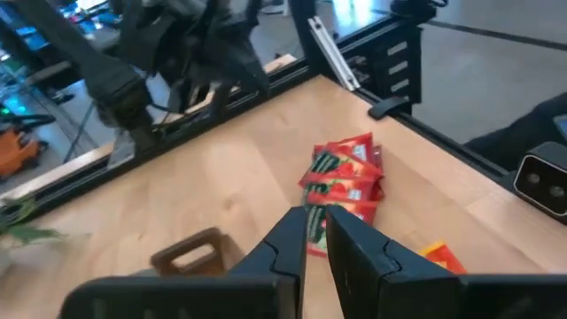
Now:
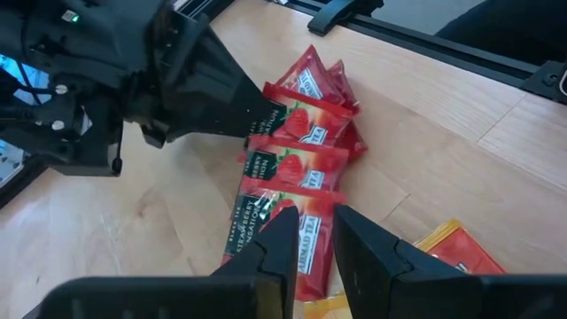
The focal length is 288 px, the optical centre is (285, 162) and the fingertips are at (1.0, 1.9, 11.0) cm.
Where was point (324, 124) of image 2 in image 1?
[363, 174]
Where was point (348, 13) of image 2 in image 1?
[396, 110]
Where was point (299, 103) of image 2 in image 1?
[349, 159]
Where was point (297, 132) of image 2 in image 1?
[345, 174]
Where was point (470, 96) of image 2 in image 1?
[466, 180]
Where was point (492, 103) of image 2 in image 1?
[478, 187]
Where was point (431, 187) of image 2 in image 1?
[432, 227]
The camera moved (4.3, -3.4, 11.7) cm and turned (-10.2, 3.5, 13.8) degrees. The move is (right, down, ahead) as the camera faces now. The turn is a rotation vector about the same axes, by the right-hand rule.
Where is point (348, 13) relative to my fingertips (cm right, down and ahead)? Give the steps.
In image 1: (396, 110)
Lens distortion: small
Without the rotation = (396, 110) rotated by (10.2, -3.5, -13.8) degrees = (360, 32)
Disparity in y = 32 - 13 = 19 px
Pixels from centre = 32 - 162 = -130 px
Depth = (focal length × move down - pixels from centre × move ahead) / disparity = (288 × (-3.4) - (-130) × 11.7) / 19 = (-979.2 - (-1521)) / 19 = 541.8 / 19 = 28.5 cm
Right of the camera ≈ 6.3 cm
Down from the camera ≈ -14.9 cm
Offset = (right, down, depth) - fingertips = (6.3, -14.9, 28.5) - (1.0, 1.9, 11.0) = (5.3, -16.8, 17.5) cm
Is that point where the fingertips would close? no
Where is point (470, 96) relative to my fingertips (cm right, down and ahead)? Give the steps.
In image 1: (466, 180)
Lens distortion: small
Without the rotation = (466, 180) rotated by (10.2, -3.5, -13.8) degrees = (438, 88)
Disparity in x = 438 - 470 = -32 px
Pixels from centre = 438 - 285 = 153 px
Depth = (focal length × move right - pixels from centre × move ahead) / disparity = (288 × 4.3 - 153 × 11.7) / (-32) = (1238.4 - 1790.1) / (-32) = -551.7 / (-32) = 17.2 cm
Right of the camera ≈ 11.2 cm
Down from the camera ≈ -4.0 cm
Offset = (right, down, depth) - fingertips = (11.2, -4.0, 17.2) - (1.0, 1.9, 11.0) = (10.2, -5.9, 6.2) cm
Is that point where the fingertips would close? no
